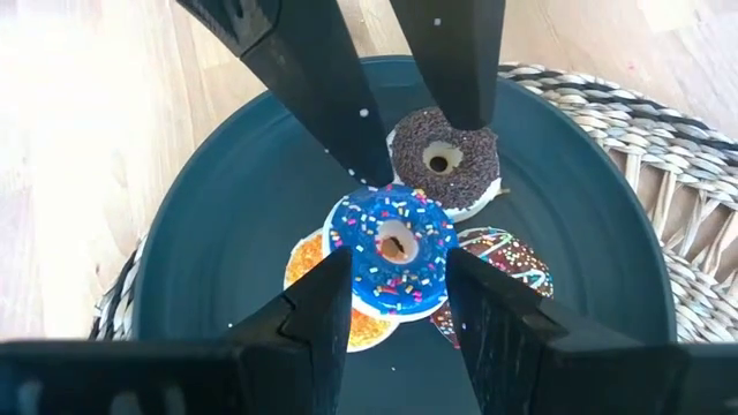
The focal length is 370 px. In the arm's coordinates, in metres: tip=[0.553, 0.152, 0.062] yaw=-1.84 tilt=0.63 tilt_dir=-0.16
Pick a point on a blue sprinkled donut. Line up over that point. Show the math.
Blue sprinkled donut: at (385, 220)
Going straight down, the gripper lands at: (404, 272)
Gap right in the picture ~ -0.006 m
Gap up in the picture ~ 0.018 m
Picture right, in the arm's axes = (cos(yaw), sin(yaw)) = (cos(-1.84), sin(-1.84)) = (-0.266, -0.964)
Picture up, in the arm's axes = (-sin(yaw), cos(yaw)) = (0.964, -0.266)
Move = gap right * picture right + gap up * picture up = -0.006 * (-0.266, -0.964) + 0.018 * (0.964, -0.266) = (0.019, 0.001) m
Goal = tip + move = (0.553, 0.152) + (0.019, 0.001) = (0.572, 0.153) m
Length of the move = sqrt(0.019**2 + 0.001**2) = 0.019 m
Lined up before the move (within 0.02 m)? 0.019 < 0.02, so yes
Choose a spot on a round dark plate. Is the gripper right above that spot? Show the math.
Round dark plate: at (260, 185)
Going straight down, the gripper lands at: (404, 272)
Gap right in the picture ~ -0.061 m
Gap up in the picture ~ 0.041 m
Picture right, in the arm's axes = (cos(yaw), sin(yaw)) = (cos(-1.84), sin(-1.84)) = (-0.266, -0.964)
Picture up, in the arm's axes = (-sin(yaw), cos(yaw)) = (0.964, -0.266)
Move = gap right * picture right + gap up * picture up = -0.061 * (-0.266, -0.964) + 0.041 * (0.964, -0.266) = (0.056, 0.048) m
Goal = tip + move = (0.553, 0.152) + (0.056, 0.048) = (0.609, 0.200) m
Length of the move = sqrt(0.056**2 + 0.048**2) = 0.074 m
Lined up (within 0.02 m)? 0.074 >= 0.02, so no
